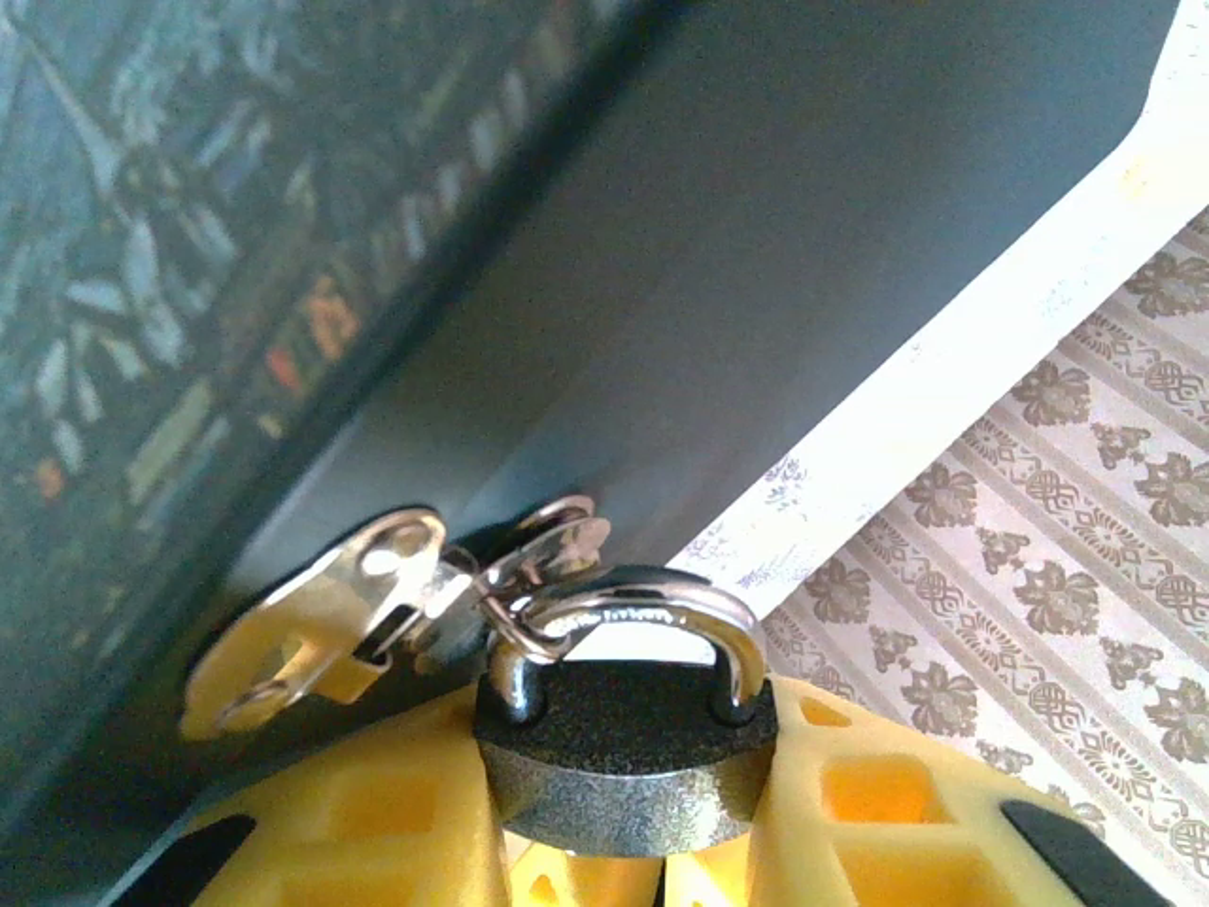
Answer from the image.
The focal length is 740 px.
1. What's the minimum gripper opening that fits around the padlock? Give it in millimeters. A rough figure will do. Don't use digits.
thirty-two millimetres
2. Quick one: depth of the padlock? Give it in millimeters. A rough figure will do. Don't use digits.
seventy-one millimetres
